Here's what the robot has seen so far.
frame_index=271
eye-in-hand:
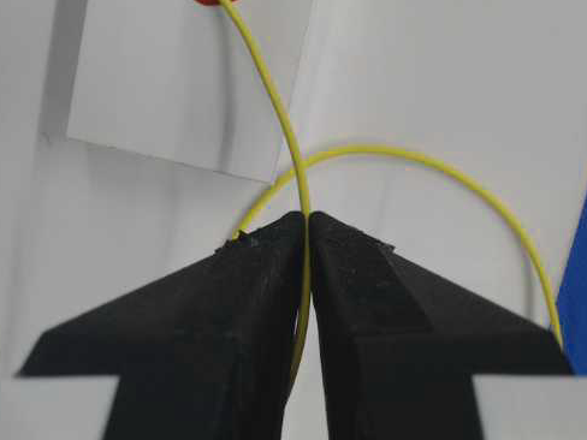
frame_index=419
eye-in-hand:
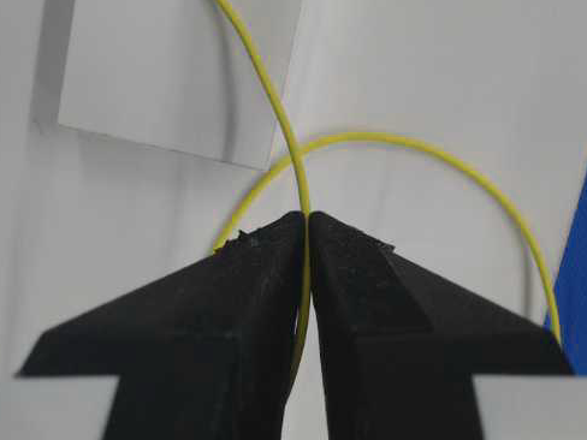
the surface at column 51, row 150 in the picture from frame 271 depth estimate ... 21 centimeters
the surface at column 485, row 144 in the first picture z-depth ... 22 centimeters
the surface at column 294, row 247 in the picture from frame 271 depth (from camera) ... 15 centimeters
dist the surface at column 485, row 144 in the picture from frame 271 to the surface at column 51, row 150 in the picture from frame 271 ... 12 centimeters
